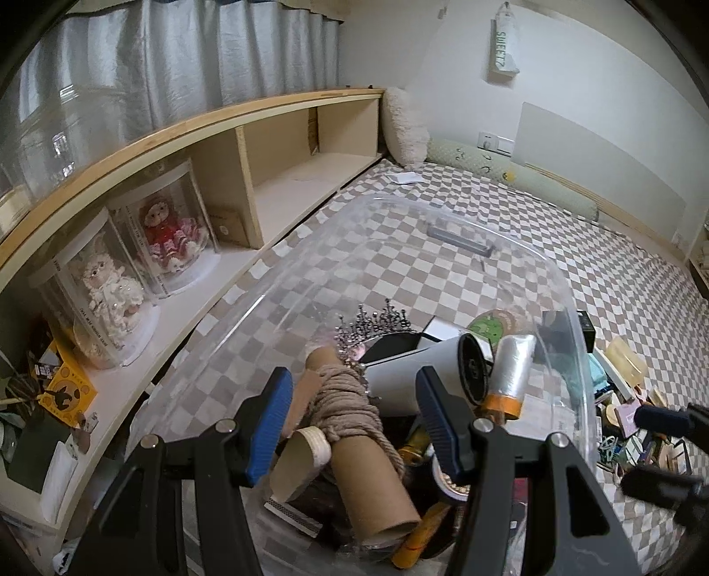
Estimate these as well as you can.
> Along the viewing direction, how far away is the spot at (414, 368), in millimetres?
~231 mm
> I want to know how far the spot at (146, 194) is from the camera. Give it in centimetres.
~29.8 cm
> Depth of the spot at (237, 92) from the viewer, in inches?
~22.7 in
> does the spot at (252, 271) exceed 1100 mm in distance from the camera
no
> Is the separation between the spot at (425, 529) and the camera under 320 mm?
yes
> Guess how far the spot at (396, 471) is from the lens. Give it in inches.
~6.5 in
